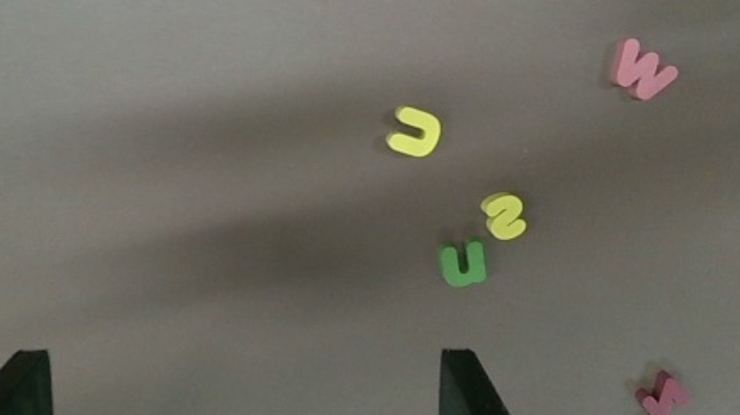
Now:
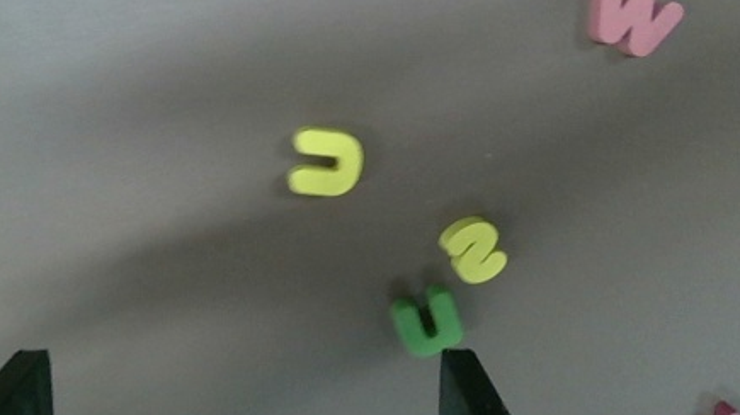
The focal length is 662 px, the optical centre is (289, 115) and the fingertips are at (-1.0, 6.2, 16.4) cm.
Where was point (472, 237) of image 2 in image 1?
[504, 205]
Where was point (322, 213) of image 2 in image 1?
[404, 168]
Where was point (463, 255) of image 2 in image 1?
[496, 218]
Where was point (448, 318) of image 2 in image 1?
[477, 261]
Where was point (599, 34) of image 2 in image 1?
[616, 79]
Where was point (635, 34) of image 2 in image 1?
[641, 83]
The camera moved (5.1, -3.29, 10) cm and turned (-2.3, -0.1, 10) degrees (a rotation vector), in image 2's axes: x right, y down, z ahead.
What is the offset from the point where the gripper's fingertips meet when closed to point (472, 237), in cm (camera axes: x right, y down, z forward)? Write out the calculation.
In image 1: (504, 205)
Lens distortion: small
Corrected for the turn = (504, 205) rotated by (2.3, 0.1, -10) degrees = (515, 140)
Parallax in y = 140 - 237 = -97 px
Pixels from centre = 140 - 115 = 25 px
Depth = (focal length * move down - pixels from centre * move ahead) / parallax = (662 * (-3.29) - 25 * 10) / (-97) = (-2177.98 - 250) / (-97) = -2427.98 / (-97) = 25.0 cm
Right of the camera = (x - centre x) * depth / focal length = (472 - 289) * 25.0 / 662 = 6.9 cm
Down from the camera = (y - centre y) * depth / focal length = (237 - 115) * 25.0 / 662 = 4.6 cm
Offset = (right, down, depth) - fingertips = (6.9, 4.6, 25.0) - (-1.0, 6.2, 16.4) = (7.9, -1.6, 8.6) cm
Would closing now pinch that exact spot? no
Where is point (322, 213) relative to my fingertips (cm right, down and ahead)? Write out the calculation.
In image 1: (404, 168)
Lens distortion: small
Corrected for the turn = (404, 168) rotated by (2.3, 0.1, -10) degrees = (410, 121)
Parallax in y = 121 - 213 = -92 px
Pixels from centre = 121 - 115 = 6 px
Depth = (focal length * move down - pixels from centre * move ahead) / parallax = (662 * (-3.29) - 6 * 10) / (-92) = (-2177.98 - 60) / (-92) = -2237.98 / (-92) = 24.3 cm
Right of the camera = (x - centre x) * depth / focal length = (322 - 289) * 24.3 / 662 = 1.2 cm
Down from the camera = (y - centre y) * depth / focal length = (213 - 115) * 24.3 / 662 = 3.6 cm
Offset = (right, down, depth) - fingertips = (1.2, 3.6, 24.3) - (-1.0, 6.2, 16.4) = (2.2, -2.6, 7.9) cm
Would closing now pinch that exact spot? no
